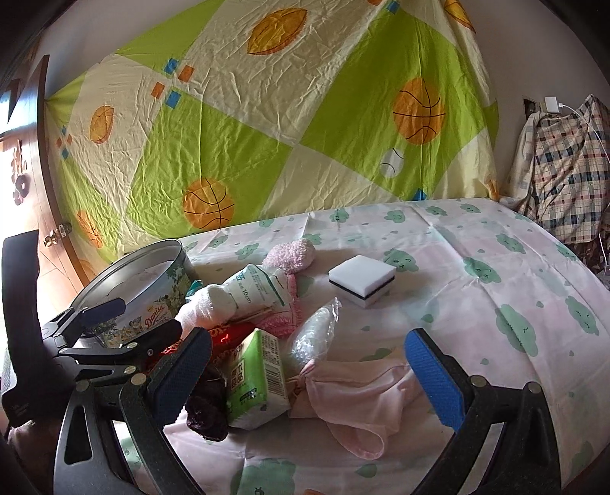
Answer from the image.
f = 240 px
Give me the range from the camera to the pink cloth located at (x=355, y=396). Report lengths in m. About 0.140 metres
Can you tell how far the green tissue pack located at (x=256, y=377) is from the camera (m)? About 0.138 metres
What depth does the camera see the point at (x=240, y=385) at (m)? About 0.142 metres
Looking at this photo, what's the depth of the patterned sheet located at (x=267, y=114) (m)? About 0.425 metres
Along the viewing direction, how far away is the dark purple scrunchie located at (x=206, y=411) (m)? About 0.118 metres
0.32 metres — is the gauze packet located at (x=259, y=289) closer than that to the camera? Yes
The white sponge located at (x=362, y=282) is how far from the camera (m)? About 0.240 metres
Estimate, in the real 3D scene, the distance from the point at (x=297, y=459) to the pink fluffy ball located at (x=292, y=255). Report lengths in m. About 0.237 metres
